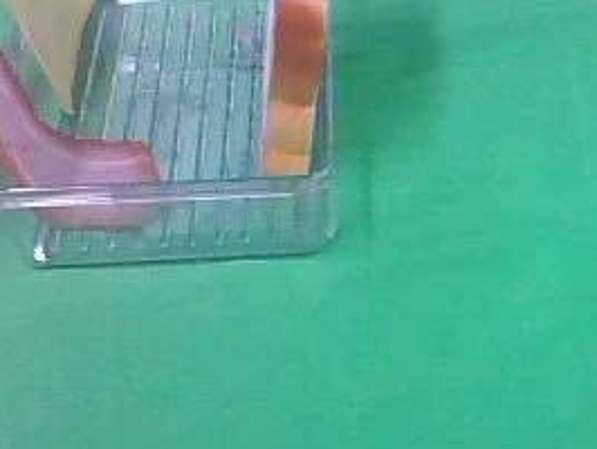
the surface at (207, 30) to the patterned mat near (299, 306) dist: Can't see any patterned mat.
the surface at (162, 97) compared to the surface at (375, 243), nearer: The surface at (375, 243).
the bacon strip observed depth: 0.466 meters.
